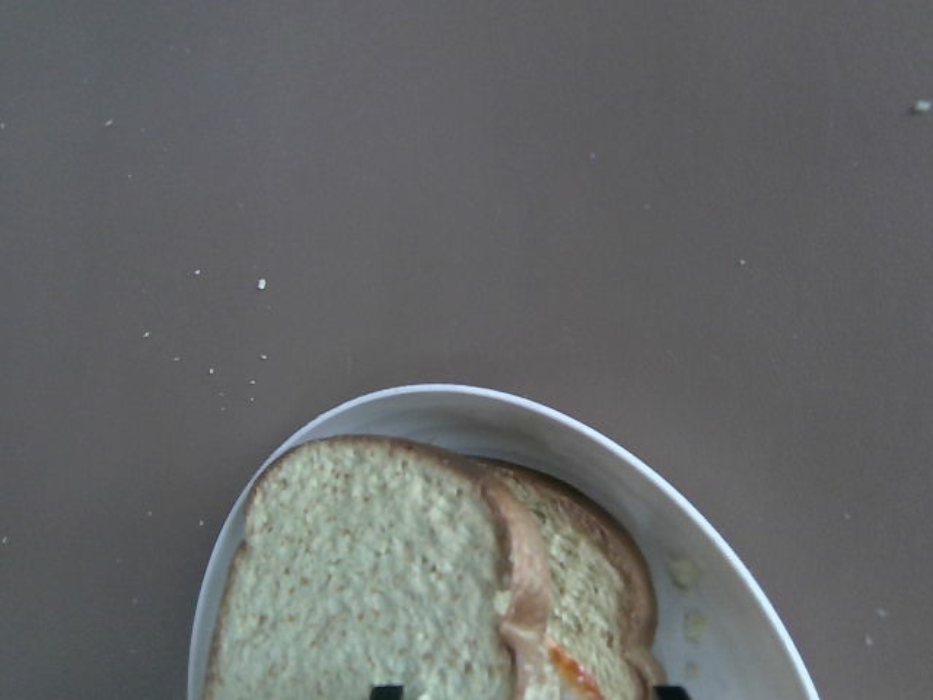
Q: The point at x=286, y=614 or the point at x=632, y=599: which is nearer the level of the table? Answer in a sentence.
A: It's the point at x=632, y=599.
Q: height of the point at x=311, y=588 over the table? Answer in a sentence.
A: Its height is 45 mm.
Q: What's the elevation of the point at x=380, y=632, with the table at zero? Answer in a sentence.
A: Its height is 46 mm.
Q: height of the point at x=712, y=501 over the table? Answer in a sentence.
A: Its height is 0 mm.
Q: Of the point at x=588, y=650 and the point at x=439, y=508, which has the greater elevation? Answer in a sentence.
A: The point at x=439, y=508 is higher.
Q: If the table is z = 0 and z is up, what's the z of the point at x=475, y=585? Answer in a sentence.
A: Its height is 44 mm.
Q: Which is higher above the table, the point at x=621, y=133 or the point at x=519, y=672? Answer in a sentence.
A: It's the point at x=519, y=672.
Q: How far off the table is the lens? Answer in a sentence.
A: It's 189 mm up.
